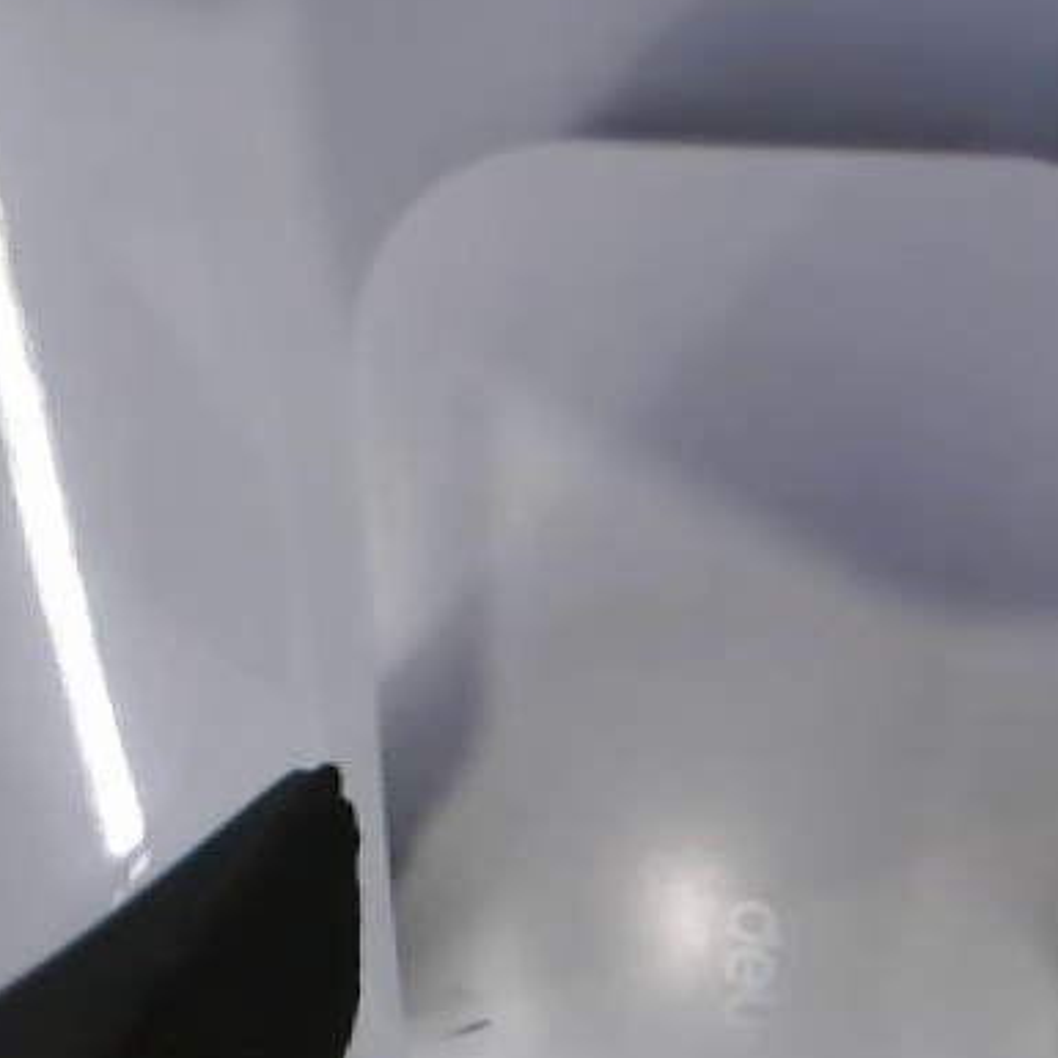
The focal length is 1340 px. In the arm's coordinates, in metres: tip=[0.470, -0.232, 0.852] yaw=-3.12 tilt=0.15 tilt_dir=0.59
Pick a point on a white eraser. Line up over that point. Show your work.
White eraser: pixel (781, 674)
Going straight down, the gripper lands at: (718, 848)
Offset right in the image ≈ 0.006 m
Offset up in the image ≈ 0.025 m
Image right, in the arm's axes = (cos(yaw), sin(yaw)) = (cos(-3.12), sin(-3.12)) = (-1.000, -0.022)
Image up, in the arm's axes = (-sin(yaw), cos(yaw)) = (0.022, -1.000)
Move = offset right · image right + offset up · image up = 0.006 · (-1.000, -0.022) + 0.025 · (0.022, -1.000) = (-0.005, -0.025) m
Goal = tip + move = (0.470, -0.232) + (-0.005, -0.025) = (0.465, -0.257) m
Length of the move = √((-0.005)² + (-0.025)²) = 0.025 m
Lined up to begin with (within 0.02 m)? 0.025 ≥ 0.02, so no
